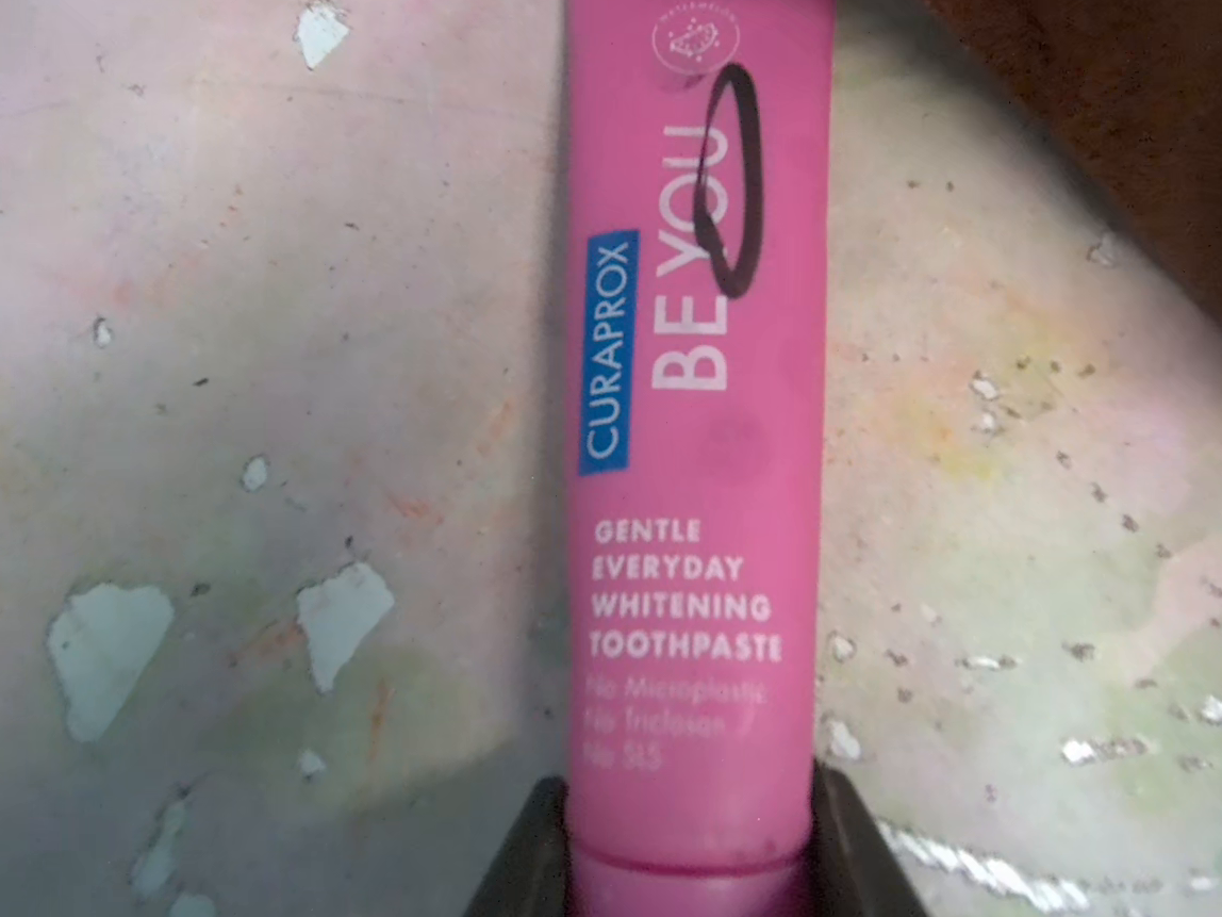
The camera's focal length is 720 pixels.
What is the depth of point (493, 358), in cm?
11.2
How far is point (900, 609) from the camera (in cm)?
10.0
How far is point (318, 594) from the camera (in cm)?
10.5
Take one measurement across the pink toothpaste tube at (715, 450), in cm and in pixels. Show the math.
Real size ≈ 3.3 cm
Edge pixels: (570, 450), (821, 451)
Size in the image = √((821 - 570)² + (451 - 450)²) = 251 px
